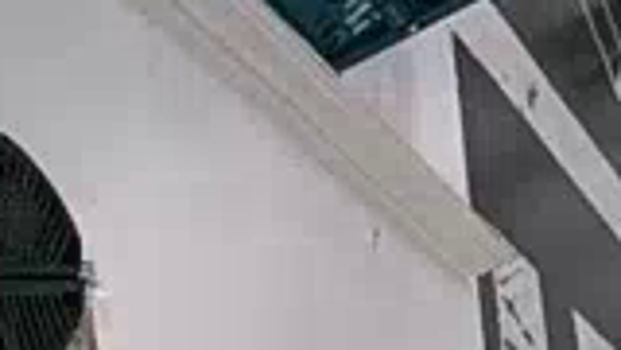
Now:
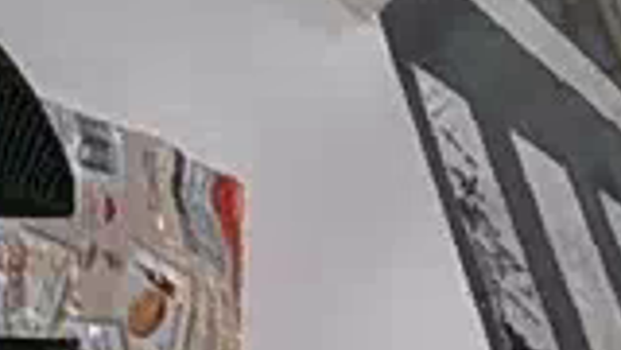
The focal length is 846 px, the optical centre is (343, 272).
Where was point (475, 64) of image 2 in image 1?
[552, 232]
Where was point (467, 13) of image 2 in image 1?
[555, 179]
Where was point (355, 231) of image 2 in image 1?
out of view
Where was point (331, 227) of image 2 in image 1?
out of view
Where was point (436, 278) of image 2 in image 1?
out of view
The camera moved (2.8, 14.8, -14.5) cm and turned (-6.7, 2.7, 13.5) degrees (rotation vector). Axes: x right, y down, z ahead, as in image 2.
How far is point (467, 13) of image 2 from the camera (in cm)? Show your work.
Same point in image 1: (555, 179)
Lens distortion: small
With the camera's turn undone = (555, 179) rotated by (6.7, -2.7, -13.5) degrees = (478, 36)
Disparity in y = 36 - 13 = 23 px
Pixels from centre = 36 - 272 = -236 px
Depth = (focal length * move down - pixels from centre * move ahead) / disparity = (846 * 14.8 - (-236) * (-14.5)) / 23 = (12520.8 - 3422) / 23 = 9098.8 / 23 = 395.6 cm
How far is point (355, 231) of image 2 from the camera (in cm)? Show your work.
Same point in image 1: out of view, so can't triangulate
Depth by eye ~ 56.9 cm
